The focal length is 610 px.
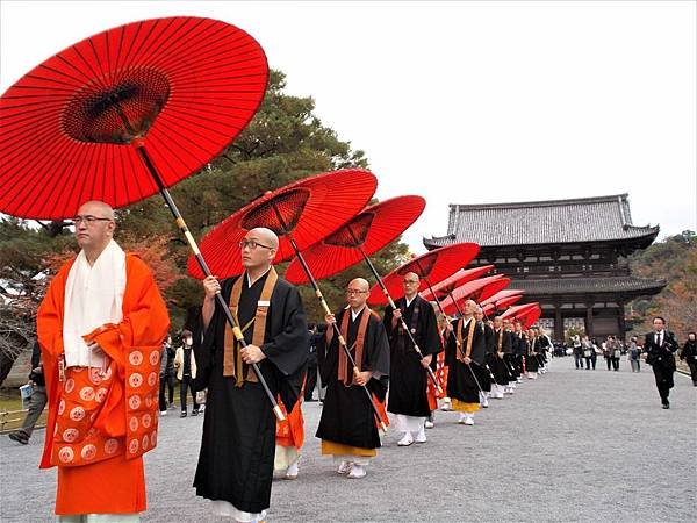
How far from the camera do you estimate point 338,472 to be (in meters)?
6.54

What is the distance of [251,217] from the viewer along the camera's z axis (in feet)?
18.0

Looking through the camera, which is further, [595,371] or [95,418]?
[595,371]

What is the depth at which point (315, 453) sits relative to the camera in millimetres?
7770

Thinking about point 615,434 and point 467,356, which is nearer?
point 615,434

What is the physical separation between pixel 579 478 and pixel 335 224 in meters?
3.51

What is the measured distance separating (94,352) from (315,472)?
12.5 ft

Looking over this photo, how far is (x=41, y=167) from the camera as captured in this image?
3645mm

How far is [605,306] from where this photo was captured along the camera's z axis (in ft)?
152

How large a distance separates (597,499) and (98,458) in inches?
157

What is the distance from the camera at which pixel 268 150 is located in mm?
23766

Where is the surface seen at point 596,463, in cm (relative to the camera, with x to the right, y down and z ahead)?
(269, 219, 661)

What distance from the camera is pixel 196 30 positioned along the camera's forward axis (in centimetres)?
332

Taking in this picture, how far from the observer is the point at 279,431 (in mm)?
6098

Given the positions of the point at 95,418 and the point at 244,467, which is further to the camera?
the point at 244,467

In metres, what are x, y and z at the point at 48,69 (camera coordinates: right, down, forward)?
(-1.41, -0.90, 2.85)

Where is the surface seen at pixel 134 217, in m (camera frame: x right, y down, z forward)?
(-6.74, -1.37, 19.14)

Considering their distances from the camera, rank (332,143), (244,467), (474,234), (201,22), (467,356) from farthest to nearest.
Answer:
1. (474,234)
2. (332,143)
3. (467,356)
4. (244,467)
5. (201,22)

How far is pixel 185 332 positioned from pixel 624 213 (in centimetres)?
4504

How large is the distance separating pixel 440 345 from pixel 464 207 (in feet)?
164

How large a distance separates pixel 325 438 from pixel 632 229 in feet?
153

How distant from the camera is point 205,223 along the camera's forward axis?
22.1m

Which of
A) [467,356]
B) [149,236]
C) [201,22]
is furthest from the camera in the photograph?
[149,236]
